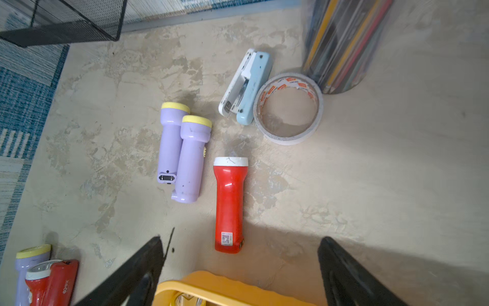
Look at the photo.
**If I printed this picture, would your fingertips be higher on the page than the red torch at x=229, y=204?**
No.

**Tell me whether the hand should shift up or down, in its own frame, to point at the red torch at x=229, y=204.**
Down.

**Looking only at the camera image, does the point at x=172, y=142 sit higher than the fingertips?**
Yes.

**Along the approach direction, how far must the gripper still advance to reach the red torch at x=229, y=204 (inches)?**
4.4 in.

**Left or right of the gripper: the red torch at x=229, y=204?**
Left.

